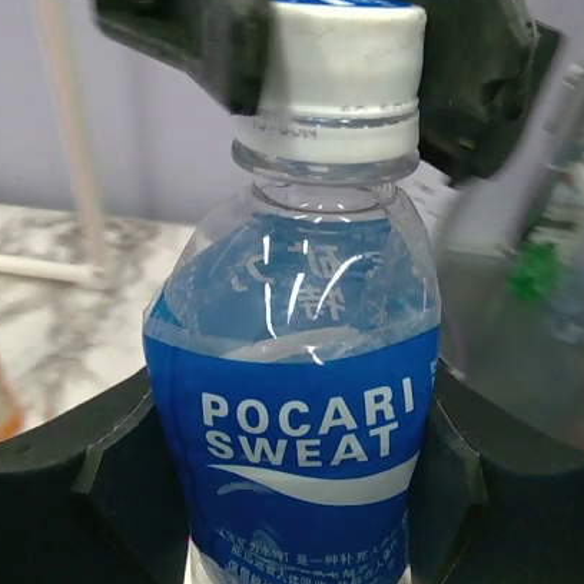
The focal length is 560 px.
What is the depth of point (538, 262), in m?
0.88
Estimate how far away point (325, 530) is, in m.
0.10
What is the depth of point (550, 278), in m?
0.87
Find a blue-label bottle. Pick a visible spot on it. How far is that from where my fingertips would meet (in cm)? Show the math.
Where the fingertips would meet: pixel (301, 344), depth ~ 14.9 cm
Blue-label bottle: pixel (294, 395), depth ~ 8.7 cm
Ahead = object depth - fingertip depth = 8.7 - 14.9 = -6.2 cm
Right of the fingertips ~ 0.2 cm
Down from the fingertips ~ 0.0 cm
Straight-line distance = sqrt(ahead**2 + right**2 + down**2) = sqrt((-6.2)**2 + 0.2**2 + 0.0**2) = 6.2 cm
